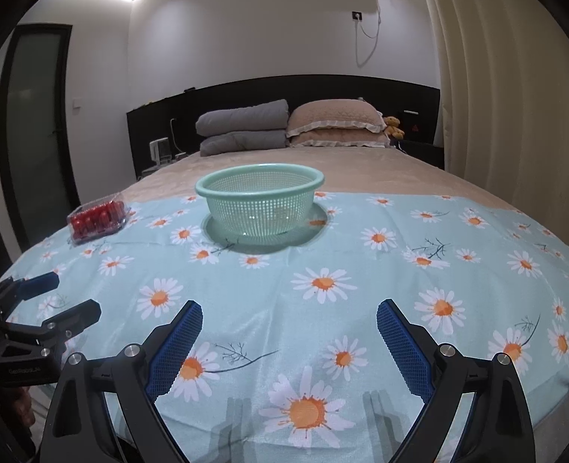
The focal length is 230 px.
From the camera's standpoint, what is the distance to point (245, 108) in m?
1.410

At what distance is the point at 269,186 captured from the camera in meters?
0.470

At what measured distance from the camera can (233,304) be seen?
220 mm

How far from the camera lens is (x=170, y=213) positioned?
0.460 m

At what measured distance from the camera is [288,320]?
19.7cm

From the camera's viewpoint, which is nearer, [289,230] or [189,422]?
[189,422]

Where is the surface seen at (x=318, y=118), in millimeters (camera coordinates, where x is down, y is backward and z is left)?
(-751, -1394, -227)

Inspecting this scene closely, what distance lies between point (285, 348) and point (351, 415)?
0.260 feet

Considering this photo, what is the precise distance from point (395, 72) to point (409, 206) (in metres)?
1.875

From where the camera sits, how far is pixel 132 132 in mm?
1875

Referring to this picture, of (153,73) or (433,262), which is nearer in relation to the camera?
(433,262)

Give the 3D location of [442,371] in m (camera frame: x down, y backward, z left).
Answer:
(0.046, -0.053, -0.053)

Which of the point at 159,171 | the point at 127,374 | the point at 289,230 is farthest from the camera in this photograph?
the point at 159,171

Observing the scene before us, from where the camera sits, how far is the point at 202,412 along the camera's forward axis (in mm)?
127

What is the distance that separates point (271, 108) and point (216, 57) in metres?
0.931

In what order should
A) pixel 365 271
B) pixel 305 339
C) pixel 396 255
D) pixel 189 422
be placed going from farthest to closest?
pixel 396 255 > pixel 365 271 > pixel 305 339 > pixel 189 422

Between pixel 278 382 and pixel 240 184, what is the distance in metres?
0.383

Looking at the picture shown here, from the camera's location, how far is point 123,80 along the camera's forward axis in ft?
5.167

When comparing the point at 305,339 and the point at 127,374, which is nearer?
the point at 127,374

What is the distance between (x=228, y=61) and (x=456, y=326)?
2242 mm

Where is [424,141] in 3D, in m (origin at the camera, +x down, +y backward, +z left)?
(-0.797, -1.644, -1.220)

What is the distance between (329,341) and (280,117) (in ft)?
4.848

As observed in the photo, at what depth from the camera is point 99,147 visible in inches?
59.00
